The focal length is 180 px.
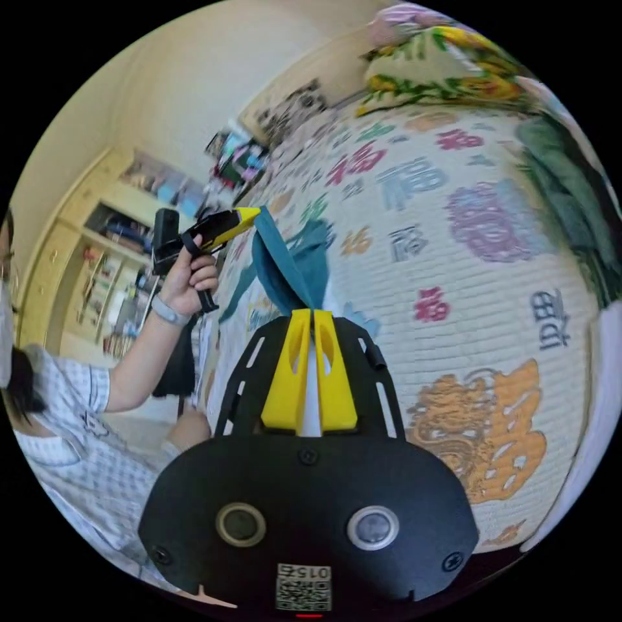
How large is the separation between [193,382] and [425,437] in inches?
33.27

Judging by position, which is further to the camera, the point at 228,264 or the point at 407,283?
the point at 228,264

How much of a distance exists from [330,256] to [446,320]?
26.6 cm

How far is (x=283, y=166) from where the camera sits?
1.06 m

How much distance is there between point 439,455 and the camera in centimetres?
13.8

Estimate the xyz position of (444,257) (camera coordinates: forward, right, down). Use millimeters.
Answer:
(215, 198, -87)

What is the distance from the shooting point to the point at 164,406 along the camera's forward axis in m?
2.15

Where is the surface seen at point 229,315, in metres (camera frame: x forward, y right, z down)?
(0.662, -0.317, -0.002)

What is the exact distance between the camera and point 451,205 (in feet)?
0.72

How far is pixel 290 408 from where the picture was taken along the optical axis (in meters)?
0.06

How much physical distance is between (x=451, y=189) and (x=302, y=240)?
37.6 centimetres

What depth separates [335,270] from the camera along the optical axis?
1.173 feet

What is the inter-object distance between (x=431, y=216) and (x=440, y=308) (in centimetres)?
17.1

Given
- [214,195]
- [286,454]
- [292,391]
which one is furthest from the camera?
[214,195]

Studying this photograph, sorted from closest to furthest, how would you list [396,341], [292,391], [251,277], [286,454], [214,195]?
[286,454]
[292,391]
[396,341]
[251,277]
[214,195]

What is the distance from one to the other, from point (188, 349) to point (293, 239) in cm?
66.7

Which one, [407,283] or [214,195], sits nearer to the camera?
[407,283]

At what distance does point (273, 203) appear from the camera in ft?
2.69

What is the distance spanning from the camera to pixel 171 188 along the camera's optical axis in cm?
194.0

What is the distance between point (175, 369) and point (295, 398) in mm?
855

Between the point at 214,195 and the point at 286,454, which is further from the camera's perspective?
the point at 214,195

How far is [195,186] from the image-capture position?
2.05 meters

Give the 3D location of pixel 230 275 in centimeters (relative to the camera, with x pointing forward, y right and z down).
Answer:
(84.4, -40.3, -20.5)
